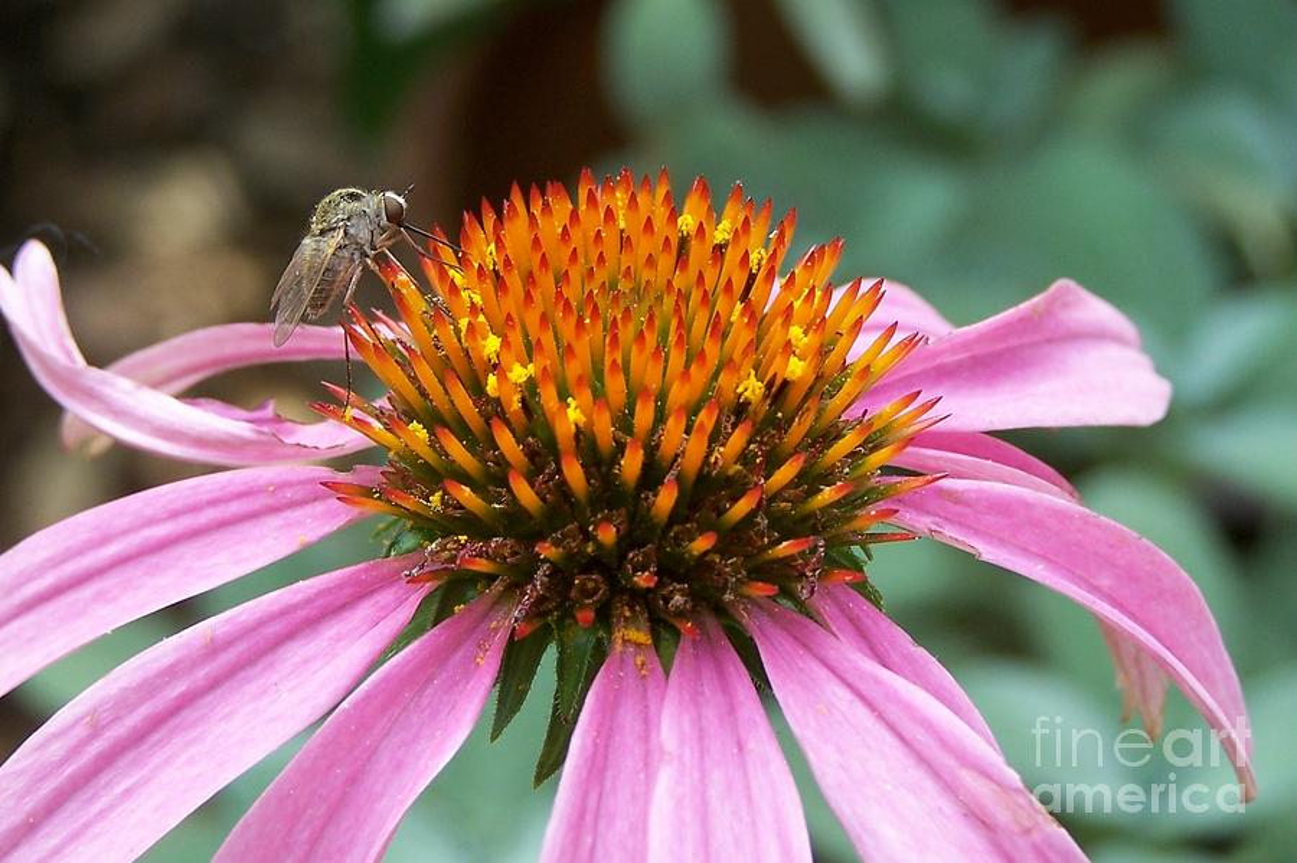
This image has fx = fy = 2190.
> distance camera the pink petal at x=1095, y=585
about 0.124 m
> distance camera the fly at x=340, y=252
about 0.132 m
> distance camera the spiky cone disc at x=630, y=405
about 0.125 m
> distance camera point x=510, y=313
about 0.129 m
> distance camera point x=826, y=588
about 0.121 m
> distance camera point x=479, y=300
about 0.132 m
